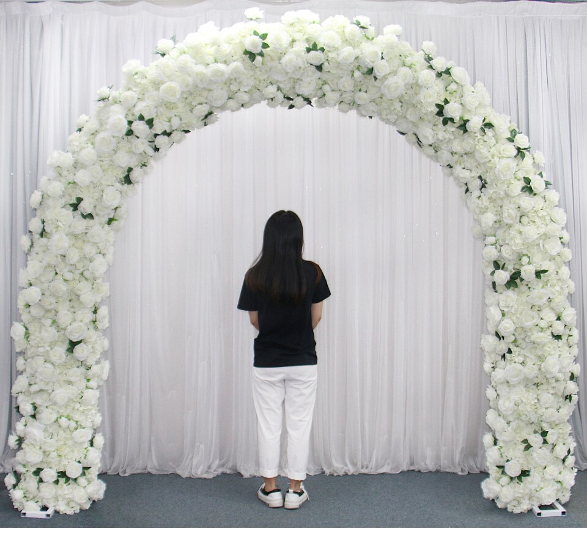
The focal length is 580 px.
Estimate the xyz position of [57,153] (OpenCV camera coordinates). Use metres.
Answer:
(-1.17, -0.56, 2.90)

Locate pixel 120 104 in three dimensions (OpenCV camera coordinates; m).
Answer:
(-0.85, -0.80, 2.87)

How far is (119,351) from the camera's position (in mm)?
3533

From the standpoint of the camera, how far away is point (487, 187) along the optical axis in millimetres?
2963

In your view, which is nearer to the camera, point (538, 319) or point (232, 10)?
point (538, 319)

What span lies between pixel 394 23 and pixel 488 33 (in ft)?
1.89

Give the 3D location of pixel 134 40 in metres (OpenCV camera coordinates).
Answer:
(-0.94, -1.35, 3.48)

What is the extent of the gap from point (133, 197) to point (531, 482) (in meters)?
2.70

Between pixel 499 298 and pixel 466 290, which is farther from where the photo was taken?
pixel 466 290

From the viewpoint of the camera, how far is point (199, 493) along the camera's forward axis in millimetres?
3242

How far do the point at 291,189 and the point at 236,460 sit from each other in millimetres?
1696

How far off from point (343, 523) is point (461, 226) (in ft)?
6.09

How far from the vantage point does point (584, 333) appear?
3.55 metres

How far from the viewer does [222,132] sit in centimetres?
355

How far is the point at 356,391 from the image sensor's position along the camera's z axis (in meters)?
3.58

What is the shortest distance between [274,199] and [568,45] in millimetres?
2023

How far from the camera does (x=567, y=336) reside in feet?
9.77

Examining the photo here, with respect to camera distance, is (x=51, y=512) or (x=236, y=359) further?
(x=236, y=359)

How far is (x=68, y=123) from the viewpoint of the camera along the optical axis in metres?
3.44

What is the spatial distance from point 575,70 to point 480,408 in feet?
7.07

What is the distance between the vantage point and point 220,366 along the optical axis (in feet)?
11.7
